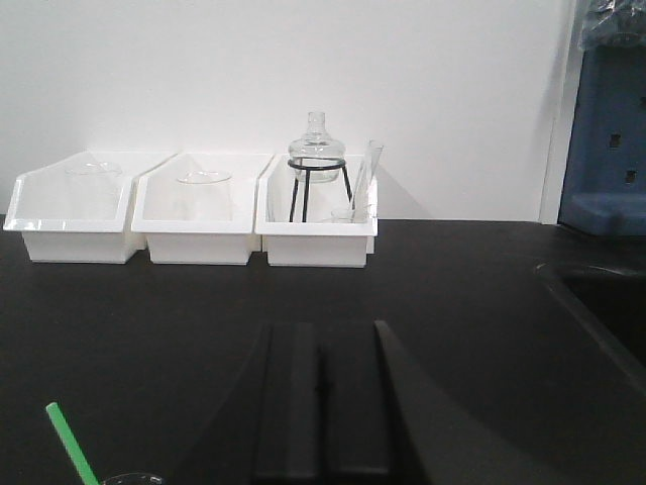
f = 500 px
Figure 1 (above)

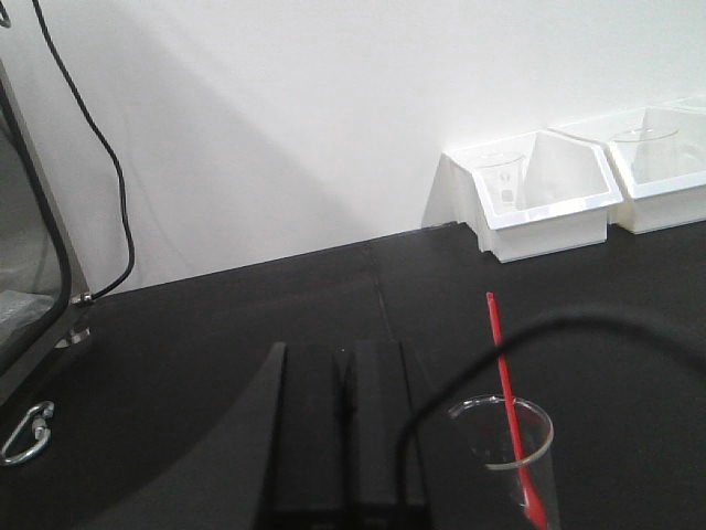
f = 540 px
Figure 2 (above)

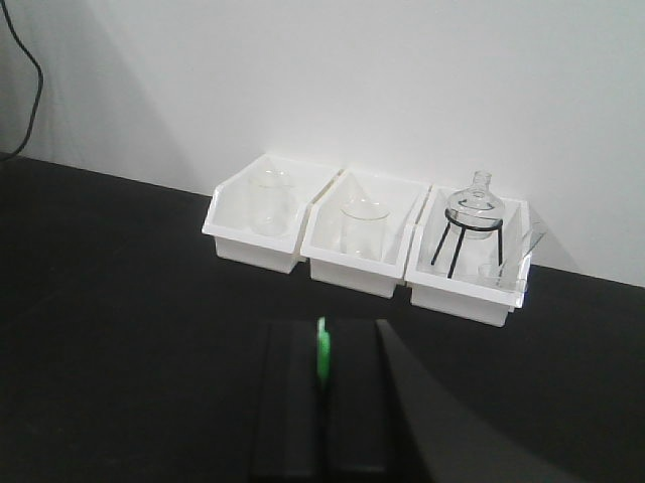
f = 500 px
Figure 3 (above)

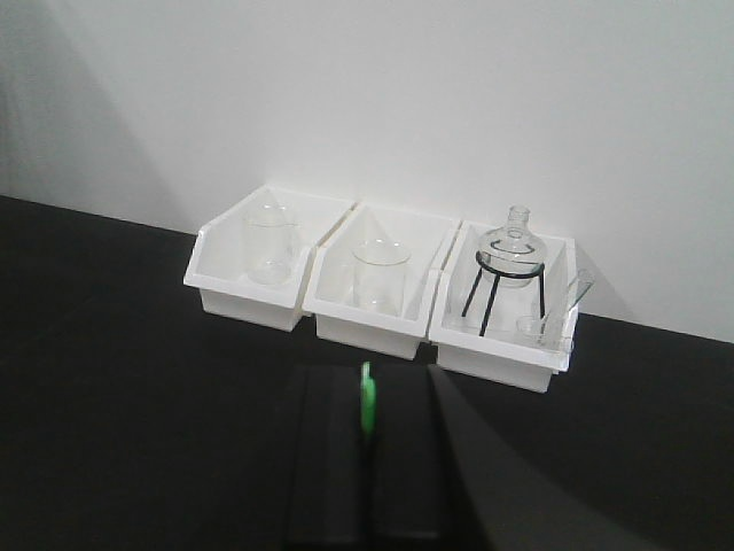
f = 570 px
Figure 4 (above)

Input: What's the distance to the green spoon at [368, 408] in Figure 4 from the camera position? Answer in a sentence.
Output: The estimated depth of the green spoon at [368, 408] in Figure 4 from the camera is 0.102m.
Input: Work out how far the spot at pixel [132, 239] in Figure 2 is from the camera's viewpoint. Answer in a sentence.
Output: The camera sees the spot at pixel [132, 239] in Figure 2 at a depth of 0.856m.
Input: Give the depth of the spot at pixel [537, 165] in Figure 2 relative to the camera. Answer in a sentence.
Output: The camera is separated from the spot at pixel [537, 165] in Figure 2 by 0.803m.
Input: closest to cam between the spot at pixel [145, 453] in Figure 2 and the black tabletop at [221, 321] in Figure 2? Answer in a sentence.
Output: Of the spot at pixel [145, 453] in Figure 2 and the black tabletop at [221, 321] in Figure 2, nearest the camera position is the spot at pixel [145, 453] in Figure 2.
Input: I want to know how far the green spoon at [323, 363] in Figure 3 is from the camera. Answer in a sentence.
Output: In camera coordinates, the green spoon at [323, 363] in Figure 3 has a depth of 0.101m.
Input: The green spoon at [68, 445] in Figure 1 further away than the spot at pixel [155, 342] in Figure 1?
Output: No
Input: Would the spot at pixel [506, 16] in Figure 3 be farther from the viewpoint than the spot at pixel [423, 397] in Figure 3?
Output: Yes
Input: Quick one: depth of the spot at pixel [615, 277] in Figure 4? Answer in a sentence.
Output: From the lens, the spot at pixel [615, 277] in Figure 4 is about 0.804m away.
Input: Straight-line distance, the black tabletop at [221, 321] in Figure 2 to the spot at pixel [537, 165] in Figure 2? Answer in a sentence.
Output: distance from the black tabletop at [221, 321] in Figure 2 to the spot at pixel [537, 165] in Figure 2 is roughly 0.502m
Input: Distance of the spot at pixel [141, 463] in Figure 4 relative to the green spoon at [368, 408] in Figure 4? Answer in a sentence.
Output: The green spoon at [368, 408] in Figure 4 and the spot at pixel [141, 463] in Figure 4 are 0.509m apart.
